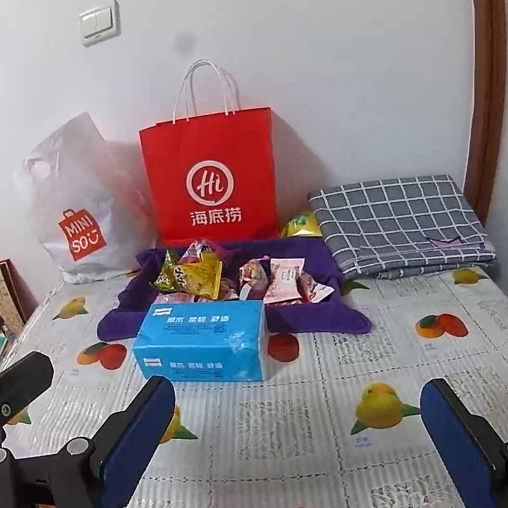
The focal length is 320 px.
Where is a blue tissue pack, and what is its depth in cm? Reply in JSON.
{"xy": [212, 340], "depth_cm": 34.0}
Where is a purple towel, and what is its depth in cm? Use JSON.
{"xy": [331, 314], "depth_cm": 42.1}
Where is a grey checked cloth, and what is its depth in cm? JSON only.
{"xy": [400, 227], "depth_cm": 59.3}
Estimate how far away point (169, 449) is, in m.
0.283
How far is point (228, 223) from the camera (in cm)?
57.2
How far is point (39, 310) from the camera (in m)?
0.489
